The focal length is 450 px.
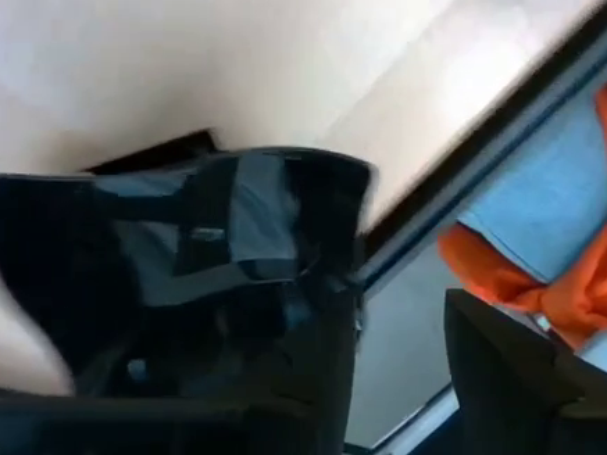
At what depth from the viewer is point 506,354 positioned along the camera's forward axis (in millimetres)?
70

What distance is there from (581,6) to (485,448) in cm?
16.5

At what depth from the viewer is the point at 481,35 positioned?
0.511 feet

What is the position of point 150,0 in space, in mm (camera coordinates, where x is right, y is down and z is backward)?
(-41, -62, -126)

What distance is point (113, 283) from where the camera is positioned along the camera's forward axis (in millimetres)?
118

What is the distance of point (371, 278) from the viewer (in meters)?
0.202

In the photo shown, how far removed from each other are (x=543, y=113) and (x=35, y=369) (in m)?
0.233

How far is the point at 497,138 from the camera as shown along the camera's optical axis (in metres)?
0.179

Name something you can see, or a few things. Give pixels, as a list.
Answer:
- square plate (195,246)

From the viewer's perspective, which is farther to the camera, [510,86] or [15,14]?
[510,86]

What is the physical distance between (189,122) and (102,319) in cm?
6.6

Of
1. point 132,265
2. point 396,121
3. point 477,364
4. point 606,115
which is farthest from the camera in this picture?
point 606,115

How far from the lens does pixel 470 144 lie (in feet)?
0.597

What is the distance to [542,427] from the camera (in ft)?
0.193

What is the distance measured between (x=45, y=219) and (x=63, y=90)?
0.151 ft

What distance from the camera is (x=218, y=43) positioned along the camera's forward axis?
137mm

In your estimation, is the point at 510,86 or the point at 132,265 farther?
the point at 510,86

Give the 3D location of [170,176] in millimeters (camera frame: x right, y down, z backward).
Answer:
(-31, -12, -107)
